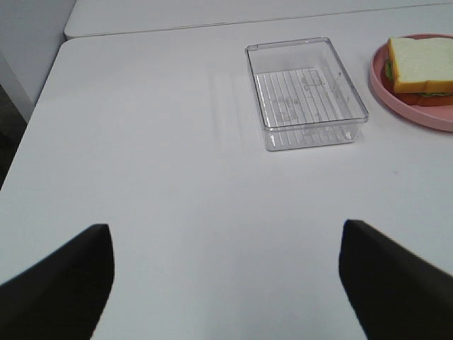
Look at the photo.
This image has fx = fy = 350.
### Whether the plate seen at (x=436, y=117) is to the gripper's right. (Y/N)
Y

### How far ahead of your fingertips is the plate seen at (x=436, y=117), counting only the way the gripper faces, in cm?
roughly 34.3 cm

